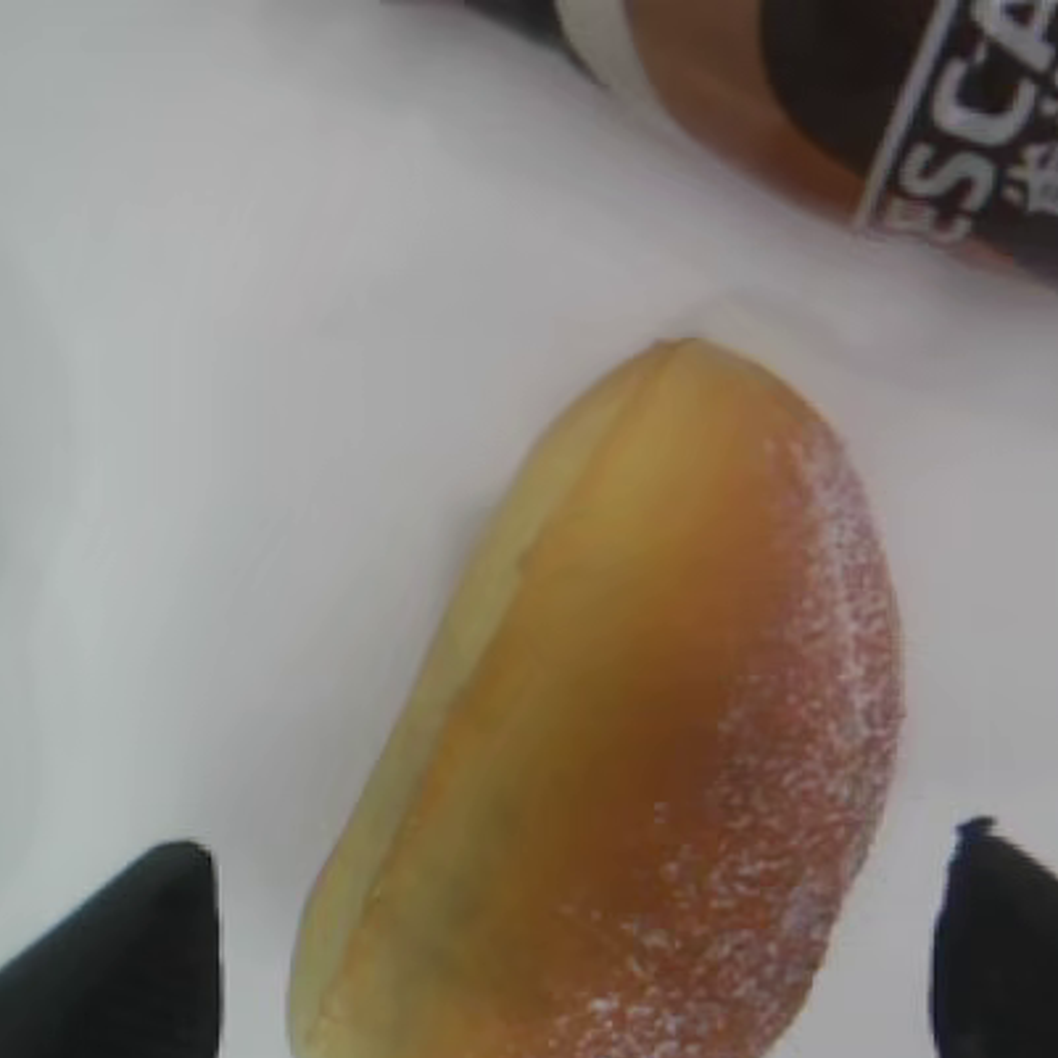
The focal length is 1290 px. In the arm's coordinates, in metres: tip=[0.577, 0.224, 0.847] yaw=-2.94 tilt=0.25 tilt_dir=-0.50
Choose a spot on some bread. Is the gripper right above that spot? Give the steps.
Bread: at (616, 795)
Spot straight below the gripper: (608, 841)
Error right in the image ~ 0.000 m
Error up in the image ~ 0.005 m
Image right, in the arm's axes = (cos(yaw), sin(yaw)) = (cos(-2.94), sin(-2.94)) = (-0.980, -0.200)
Image up, in the arm's axes = (-sin(yaw), cos(yaw)) = (0.200, -0.980)
Move = error right * image right + error up * image up = 0.000 * (-0.980, -0.200) + 0.005 * (0.200, -0.980) = (0.001, -0.005) m
New position = tip + move = (0.577, 0.224) + (0.001, -0.005) = (0.578, 0.219) m
Length of the move = sqrt(0.001**2 + (-0.005)**2) = 0.005 m
Lined up (within 0.02 m)? 0.005 < 0.02, so yes
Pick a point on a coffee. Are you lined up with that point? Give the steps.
Coffee: at (1025, 135)
Spot straight below the gripper: (608, 841)
Error right in the image ~ 0.039 m
Error up in the image ~ 0.074 m
Image right, in the arm's axes = (cos(yaw), sin(yaw)) = (cos(-2.94), sin(-2.94)) = (-0.980, -0.200)
Image up, in the arm's axes = (-sin(yaw), cos(yaw)) = (0.200, -0.980)
Move = error right * image right + error up * image up = 0.039 * (-0.980, -0.200) + 0.074 * (0.200, -0.980) = (-0.023, -0.080) m
New position = tip + move = (0.577, 0.224) + (-0.023, -0.080) = (0.554, 0.144) m
Length of the move = sqrt((-0.023)**2 + (-0.080)**2) = 0.083 m
Lined up (within 0.02 m)? 0.083 >= 0.02, so no
